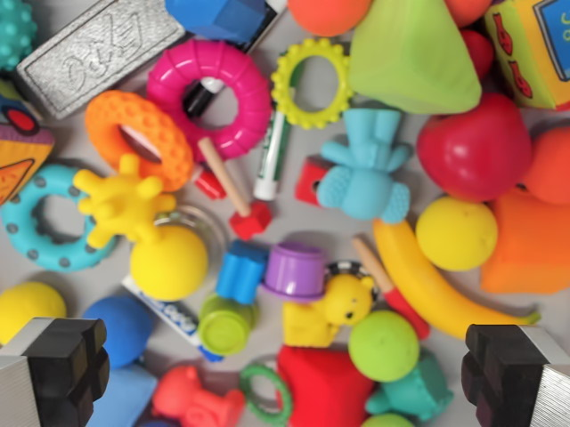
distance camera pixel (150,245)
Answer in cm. ~35.9 centimetres
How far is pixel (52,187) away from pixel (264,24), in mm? ~201 millimetres
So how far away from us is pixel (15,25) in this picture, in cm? ~32.4 centimetres
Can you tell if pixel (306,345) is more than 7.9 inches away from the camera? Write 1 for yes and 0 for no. 1
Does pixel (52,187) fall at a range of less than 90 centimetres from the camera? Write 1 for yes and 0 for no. 1
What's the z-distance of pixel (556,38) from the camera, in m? ~0.308 metres
